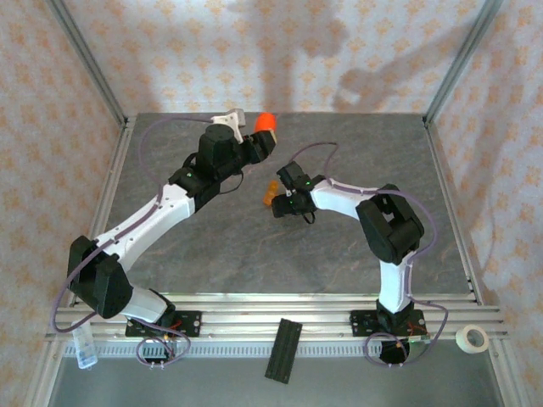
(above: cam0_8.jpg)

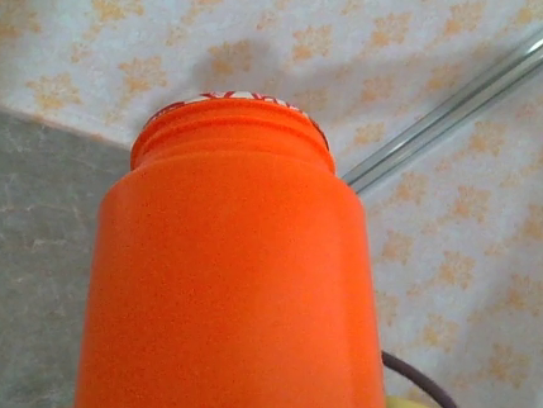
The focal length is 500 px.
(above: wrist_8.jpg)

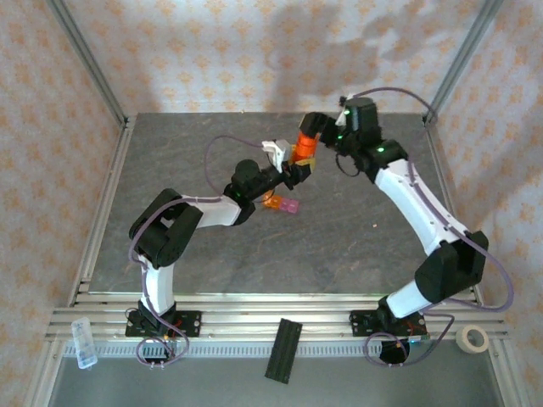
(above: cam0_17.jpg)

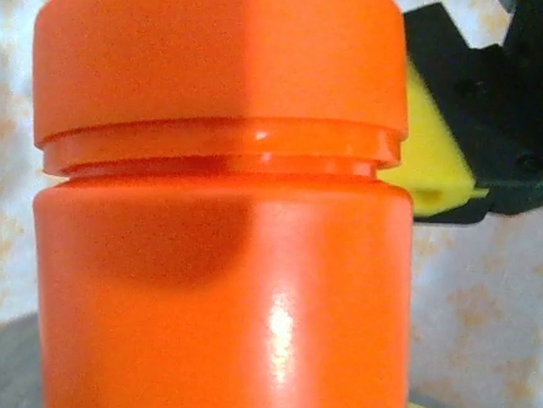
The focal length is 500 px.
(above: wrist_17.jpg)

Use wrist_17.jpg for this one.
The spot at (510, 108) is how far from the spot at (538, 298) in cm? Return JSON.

{"answer_cm": 48.4}

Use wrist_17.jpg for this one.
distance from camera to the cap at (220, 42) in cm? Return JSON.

{"answer_cm": 5.0}

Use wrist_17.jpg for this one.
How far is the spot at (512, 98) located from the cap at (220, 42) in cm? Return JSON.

{"answer_cm": 11.2}

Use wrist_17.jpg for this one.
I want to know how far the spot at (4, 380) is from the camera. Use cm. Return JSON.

{"answer_cm": 41.5}

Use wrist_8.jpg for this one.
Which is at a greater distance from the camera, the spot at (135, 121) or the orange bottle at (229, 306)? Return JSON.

{"answer": "spot at (135, 121)"}

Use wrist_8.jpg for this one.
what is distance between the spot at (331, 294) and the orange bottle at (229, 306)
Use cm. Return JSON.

{"answer_cm": 1.6}

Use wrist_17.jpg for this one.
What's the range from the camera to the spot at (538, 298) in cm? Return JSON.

{"answer_cm": 54.8}

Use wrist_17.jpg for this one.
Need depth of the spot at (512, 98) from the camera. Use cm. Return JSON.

{"answer_cm": 13.8}

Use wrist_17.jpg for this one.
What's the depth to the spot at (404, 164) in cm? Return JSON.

{"answer_cm": 13.1}

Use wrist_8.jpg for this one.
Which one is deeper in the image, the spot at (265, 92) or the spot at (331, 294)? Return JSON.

{"answer": "spot at (265, 92)"}

